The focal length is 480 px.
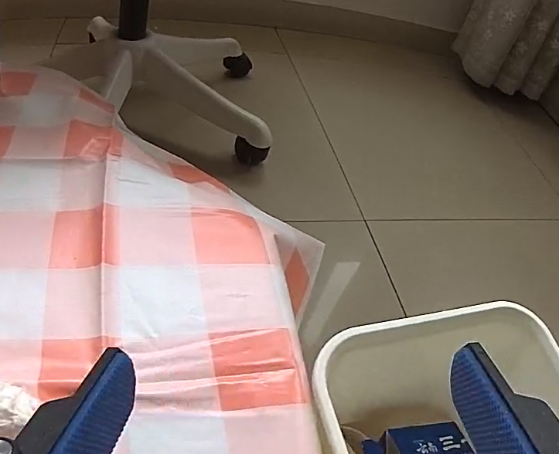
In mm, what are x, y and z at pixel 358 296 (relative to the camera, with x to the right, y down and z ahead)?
(118, 104, 703)

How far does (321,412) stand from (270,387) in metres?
0.04

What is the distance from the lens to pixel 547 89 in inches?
53.47

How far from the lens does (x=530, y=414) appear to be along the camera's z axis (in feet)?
0.27

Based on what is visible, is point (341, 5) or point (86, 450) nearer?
point (86, 450)

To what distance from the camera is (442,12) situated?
1.35 metres

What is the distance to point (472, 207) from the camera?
0.92 m

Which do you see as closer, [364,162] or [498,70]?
[364,162]

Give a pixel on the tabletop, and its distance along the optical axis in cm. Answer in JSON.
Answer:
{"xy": [164, 275], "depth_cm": 33.0}

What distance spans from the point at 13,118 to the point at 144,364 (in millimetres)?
291

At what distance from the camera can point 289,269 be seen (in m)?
0.43

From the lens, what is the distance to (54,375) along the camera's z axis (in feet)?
0.85

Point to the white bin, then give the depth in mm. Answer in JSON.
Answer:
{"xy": [550, 348], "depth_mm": 353}

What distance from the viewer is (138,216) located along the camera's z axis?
1.172ft

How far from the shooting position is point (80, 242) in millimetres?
331

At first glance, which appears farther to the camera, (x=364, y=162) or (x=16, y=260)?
(x=364, y=162)

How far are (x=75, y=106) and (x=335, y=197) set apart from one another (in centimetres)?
51.2

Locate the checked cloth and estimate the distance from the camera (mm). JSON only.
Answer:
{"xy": [117, 259], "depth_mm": 327}

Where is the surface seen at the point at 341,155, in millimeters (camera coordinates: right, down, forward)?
(122, -142, 936)

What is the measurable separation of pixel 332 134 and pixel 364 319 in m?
0.44
